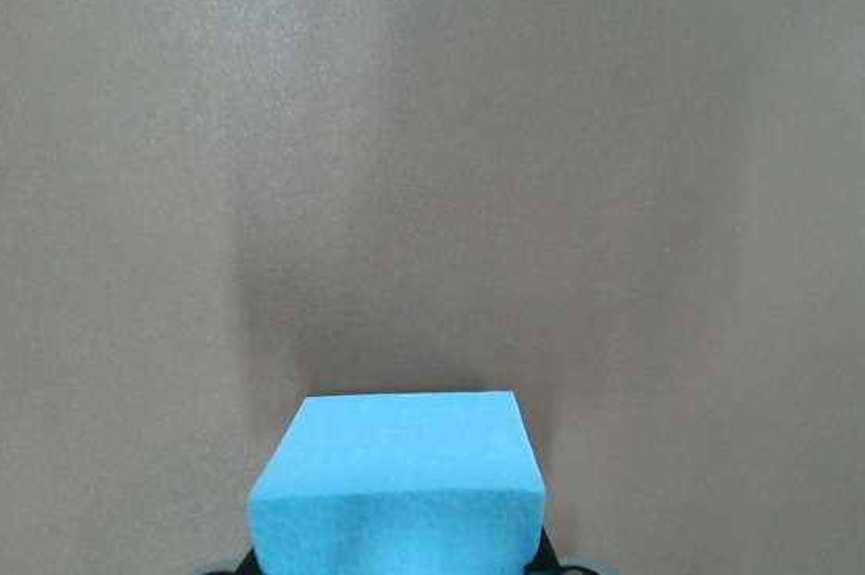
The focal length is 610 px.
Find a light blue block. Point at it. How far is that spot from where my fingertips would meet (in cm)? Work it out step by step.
Where the fingertips would meet: pixel (408, 524), depth ≈ 16.4 cm
Light blue block: pixel (398, 505), depth ≈ 11.8 cm
Ahead = object depth − fingertip depth = 11.8 − 16.4 = -4.6 cm
Right of the fingertips ≈ 0.1 cm
Down from the fingertips ≈ -2.0 cm
Distance = √(ahead² + right² + down²) = √((-4.6)² + 0.1² + (-2.0)²) = 5.0 cm
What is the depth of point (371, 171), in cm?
16.9
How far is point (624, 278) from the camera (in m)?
0.180
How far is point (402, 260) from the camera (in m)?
0.174
